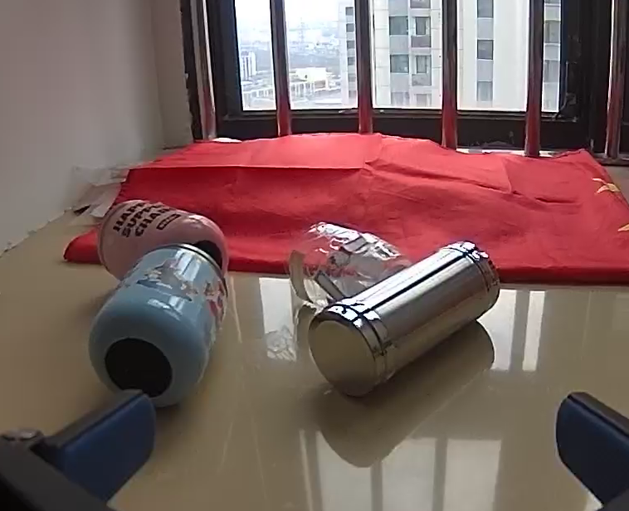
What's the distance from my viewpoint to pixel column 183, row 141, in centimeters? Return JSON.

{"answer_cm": 109.6}

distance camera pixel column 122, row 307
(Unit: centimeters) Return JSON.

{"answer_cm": 37.4}

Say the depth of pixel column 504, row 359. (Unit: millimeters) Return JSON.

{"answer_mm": 425}

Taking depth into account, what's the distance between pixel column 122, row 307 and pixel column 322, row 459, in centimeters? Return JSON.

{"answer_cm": 15.3}

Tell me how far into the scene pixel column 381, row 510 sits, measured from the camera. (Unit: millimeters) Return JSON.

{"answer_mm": 308}

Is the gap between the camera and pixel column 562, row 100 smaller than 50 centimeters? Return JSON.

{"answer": false}

